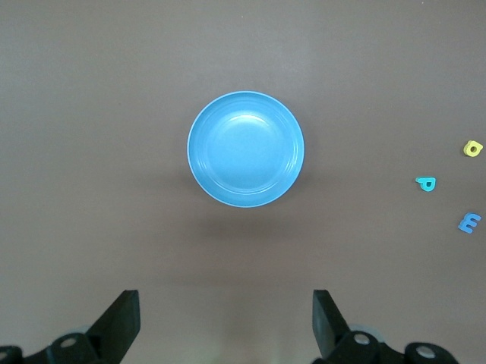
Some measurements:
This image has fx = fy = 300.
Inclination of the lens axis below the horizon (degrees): 77
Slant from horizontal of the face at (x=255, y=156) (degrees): 2
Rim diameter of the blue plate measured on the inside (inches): 7.3
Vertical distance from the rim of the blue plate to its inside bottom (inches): 0.8
